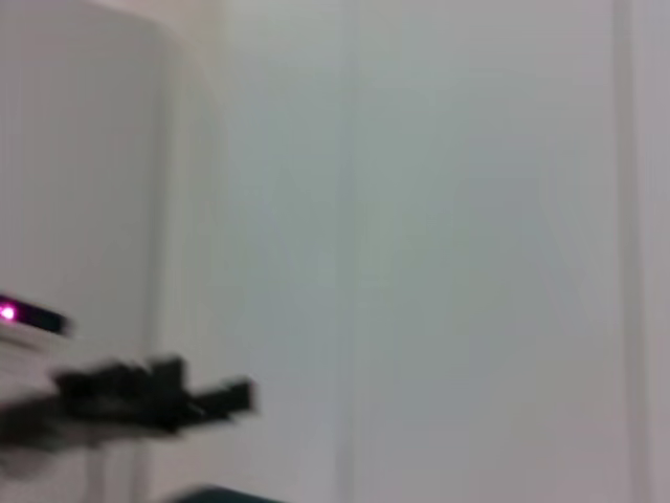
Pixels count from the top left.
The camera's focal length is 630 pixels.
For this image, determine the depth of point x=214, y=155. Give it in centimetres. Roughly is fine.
108 centimetres
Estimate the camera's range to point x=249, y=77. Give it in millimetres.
995 millimetres
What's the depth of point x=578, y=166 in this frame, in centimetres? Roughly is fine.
53 centimetres
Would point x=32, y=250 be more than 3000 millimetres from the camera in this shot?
no
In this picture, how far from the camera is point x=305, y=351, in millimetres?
834 millimetres
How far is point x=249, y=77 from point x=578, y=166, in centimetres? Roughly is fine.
61 centimetres
